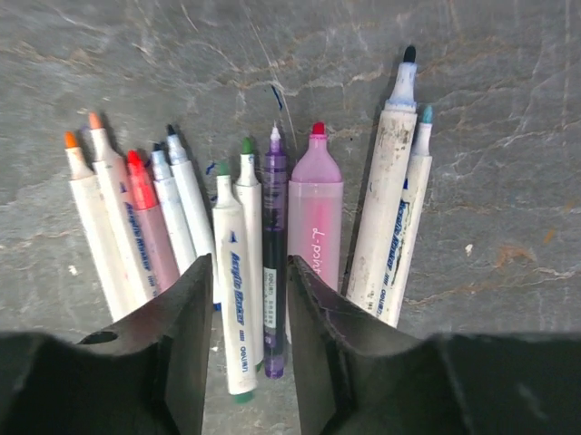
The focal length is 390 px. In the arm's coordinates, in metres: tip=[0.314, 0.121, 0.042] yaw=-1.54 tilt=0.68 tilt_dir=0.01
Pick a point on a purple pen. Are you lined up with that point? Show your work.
Purple pen: pixel (274, 172)
Where the gripper would land if lowered straight down: (250, 244)
Error right in the image ≈ 0.011 m
Error up in the image ≈ 0.032 m
Image right, in the arm's axes = (cos(yaw), sin(yaw)) = (cos(-1.54), sin(-1.54)) = (0.031, -1.000)
Image up, in the arm's axes = (-sin(yaw), cos(yaw)) = (1.000, 0.031)
Move = error right × image right + error up × image up = 0.011 × (0.031, -1.000) + 0.032 × (1.000, 0.031) = (0.032, -0.010) m
New position = tip + move = (0.314, 0.121) + (0.032, -0.010) = (0.346, 0.111) m
Length of the move = √(0.032² + (-0.010)²) = 0.034 m
Lined up (within 0.02 m)? 0.034 ≥ 0.02, so no
